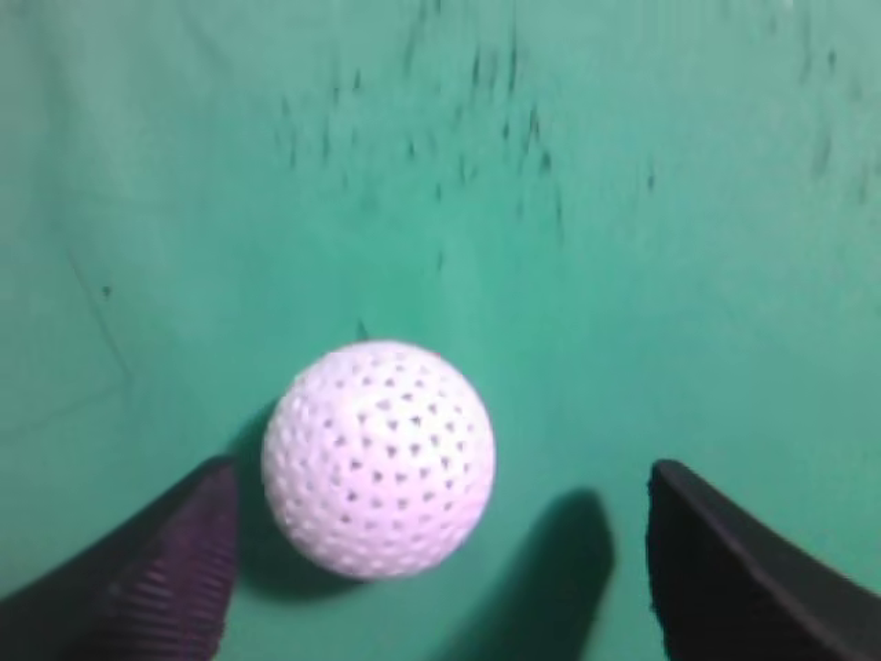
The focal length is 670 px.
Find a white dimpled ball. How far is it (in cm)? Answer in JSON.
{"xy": [379, 457], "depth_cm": 10.7}
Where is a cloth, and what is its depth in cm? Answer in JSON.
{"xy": [482, 83], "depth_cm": 13.8}
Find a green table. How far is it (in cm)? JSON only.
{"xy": [647, 276], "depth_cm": 13.8}
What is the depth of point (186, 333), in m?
0.14
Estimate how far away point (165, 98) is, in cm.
13.8
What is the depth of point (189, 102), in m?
0.14
